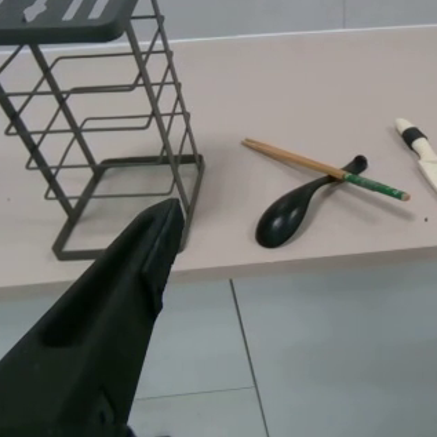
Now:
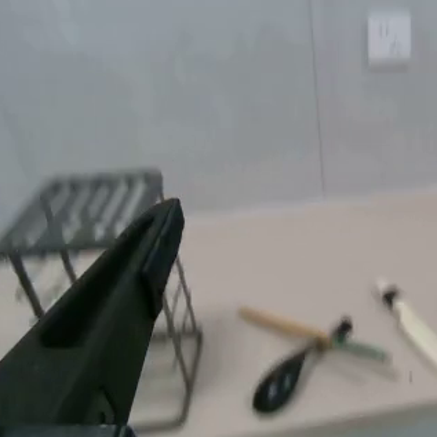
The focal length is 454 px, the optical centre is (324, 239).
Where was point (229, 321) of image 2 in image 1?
[233, 151]
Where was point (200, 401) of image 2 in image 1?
[200, 230]
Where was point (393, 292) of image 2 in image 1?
[413, 135]
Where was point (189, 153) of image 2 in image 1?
out of view
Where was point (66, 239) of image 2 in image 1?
[28, 17]
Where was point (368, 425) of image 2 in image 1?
[378, 264]
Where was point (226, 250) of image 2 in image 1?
[231, 77]
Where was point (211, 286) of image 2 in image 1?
[213, 114]
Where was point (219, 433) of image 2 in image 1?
[221, 261]
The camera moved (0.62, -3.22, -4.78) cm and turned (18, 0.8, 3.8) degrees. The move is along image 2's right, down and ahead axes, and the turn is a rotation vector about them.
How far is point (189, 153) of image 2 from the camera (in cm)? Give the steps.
Same point in image 1: out of view, so can't triangulate
Depth by eye: about 90.9 cm
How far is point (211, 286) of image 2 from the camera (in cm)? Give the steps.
Same point in image 1: (213, 114)
Lens distortion: small
Without the rotation = (213, 114) rotated by (-18, -0.8, -3.8) degrees = (207, 267)
Shift in y = 267 - 286 = -19 px
Pixels from centre = 267 - 239 = 28 px
Depth = (focal length * move down - pixels from centre * move ahead) / shift = (454 * (-3.22) - 28 * (-4.78)) / (-19) = (-1461.88 - (-133.84)) / (-19) = -1328.04 / (-19) = 69.9 cm
